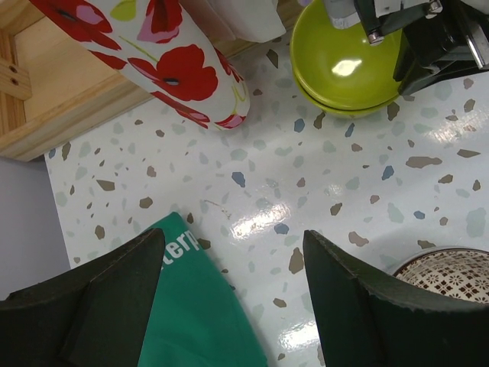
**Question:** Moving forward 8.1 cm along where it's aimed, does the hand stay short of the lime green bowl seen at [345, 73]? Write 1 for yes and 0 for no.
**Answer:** 1

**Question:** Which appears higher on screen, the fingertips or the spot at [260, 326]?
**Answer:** In the picture, the fingertips appear higher than the spot at [260, 326].

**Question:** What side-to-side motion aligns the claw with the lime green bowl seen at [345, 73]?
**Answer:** 10.5 cm right or so.

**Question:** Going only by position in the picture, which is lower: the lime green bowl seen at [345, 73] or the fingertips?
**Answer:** The fingertips are lower in the picture.

